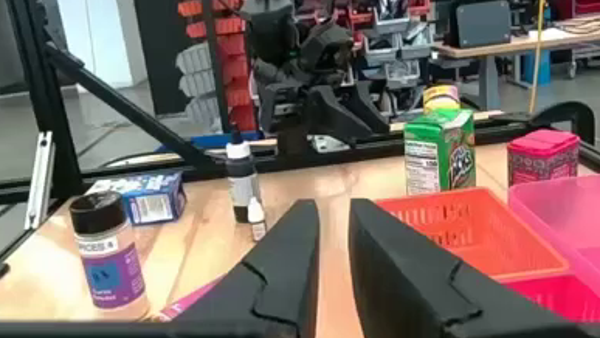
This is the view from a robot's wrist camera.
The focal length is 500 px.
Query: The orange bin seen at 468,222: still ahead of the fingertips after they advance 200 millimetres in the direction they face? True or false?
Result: true
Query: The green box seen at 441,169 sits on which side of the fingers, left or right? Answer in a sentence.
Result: Relative to my fingers, the green box seen at 441,169 is on my right.
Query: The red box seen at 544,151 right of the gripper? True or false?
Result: true
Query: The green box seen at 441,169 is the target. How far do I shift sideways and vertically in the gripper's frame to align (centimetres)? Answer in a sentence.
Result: The alignment correction needed for the green box seen at 441,169 in the end effector's frame is 14.2 centimetres to the right and 14.4 centimetres down.
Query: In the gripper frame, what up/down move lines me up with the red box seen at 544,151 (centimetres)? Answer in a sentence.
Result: In gripper coordinates, the vertical correction needed to align with the red box seen at 544,151 is 13.0 centimetres down.
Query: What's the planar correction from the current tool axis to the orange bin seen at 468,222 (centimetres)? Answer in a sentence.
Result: Aligning the claw with the orange bin seen at 468,222 in gripper coordinates takes 16.9 centimetres to the right and 19.1 centimetres down.
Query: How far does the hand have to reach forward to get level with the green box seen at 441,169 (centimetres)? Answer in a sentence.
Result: The along-axis distance from the fingertips to the green box seen at 441,169 works out to 33.8 centimetres.
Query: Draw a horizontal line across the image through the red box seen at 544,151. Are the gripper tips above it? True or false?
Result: False.
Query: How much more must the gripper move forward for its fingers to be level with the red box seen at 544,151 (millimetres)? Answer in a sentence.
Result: Counting only the direction the gripper points, the red box seen at 544,151 is ahead of the jaw tips by 349 millimetres.
